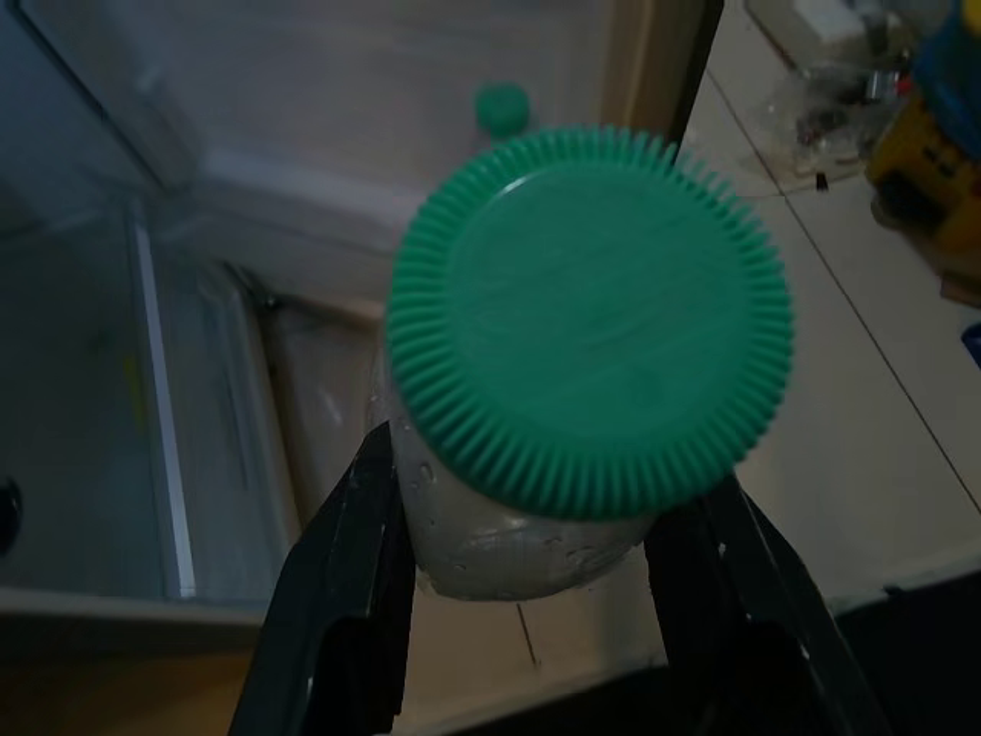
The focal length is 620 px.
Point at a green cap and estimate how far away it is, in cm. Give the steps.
Location: (590, 330)
Edges: (387, 324), (791, 324)
Size in the image = 791 - 387 = 404 px
Actual size ≈ 4.0 cm
Depth = focal length · actual size / size in the image = 620 · 4.0 / 404 = 6.1 cm
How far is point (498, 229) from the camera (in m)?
0.064
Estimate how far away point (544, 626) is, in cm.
74.5
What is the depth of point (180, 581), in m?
0.501
